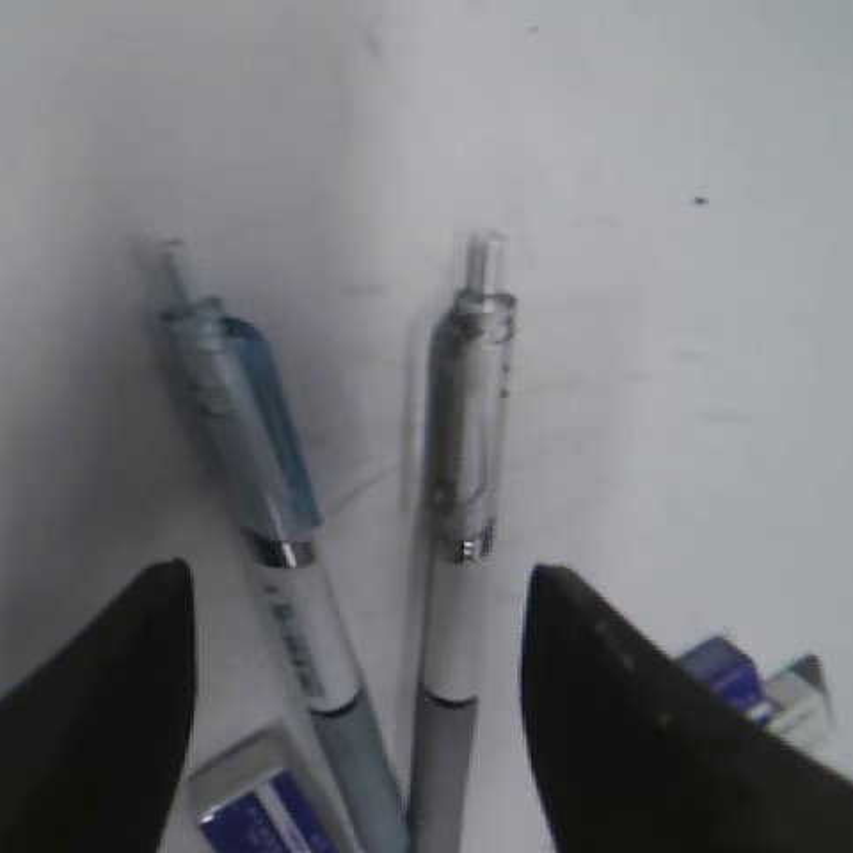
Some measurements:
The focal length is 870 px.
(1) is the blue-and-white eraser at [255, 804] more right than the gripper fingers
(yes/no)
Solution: no
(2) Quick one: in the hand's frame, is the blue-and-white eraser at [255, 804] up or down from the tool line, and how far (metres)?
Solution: 0.058 down
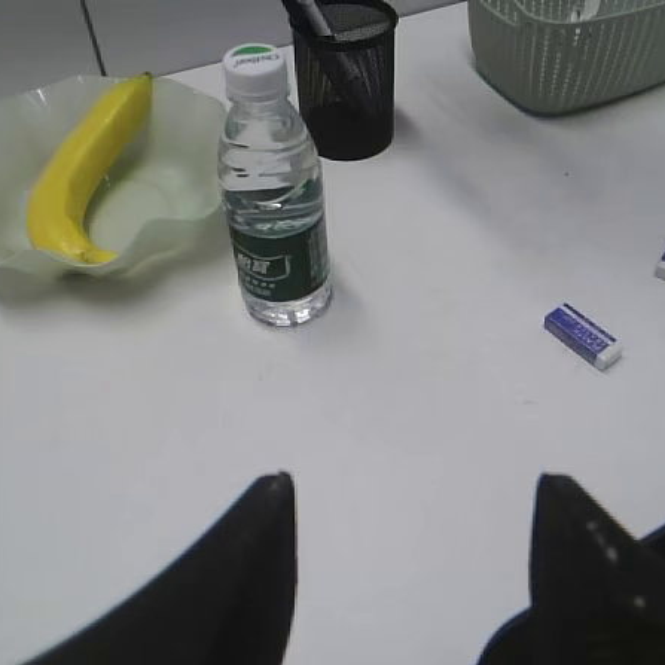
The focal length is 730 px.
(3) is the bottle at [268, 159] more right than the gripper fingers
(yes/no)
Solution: no
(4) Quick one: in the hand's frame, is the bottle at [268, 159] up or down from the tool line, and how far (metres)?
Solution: 0.020 up
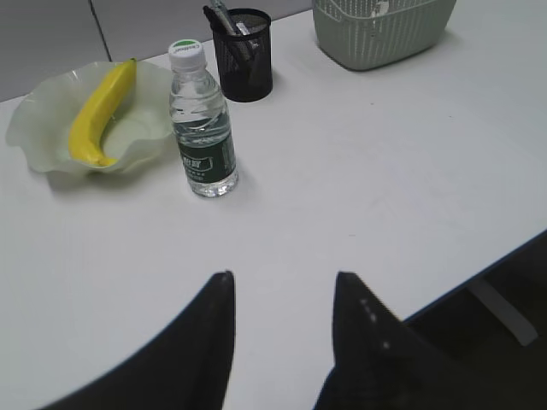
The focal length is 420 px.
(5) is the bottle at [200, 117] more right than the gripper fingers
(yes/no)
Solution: no
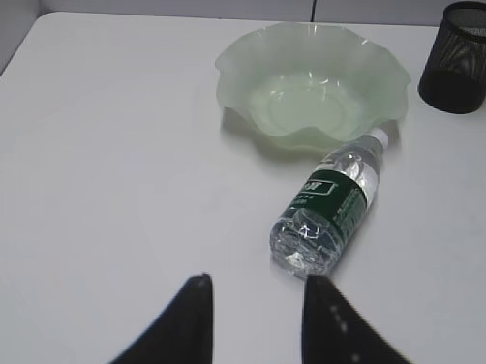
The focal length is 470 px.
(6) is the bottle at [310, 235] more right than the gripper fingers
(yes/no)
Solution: yes
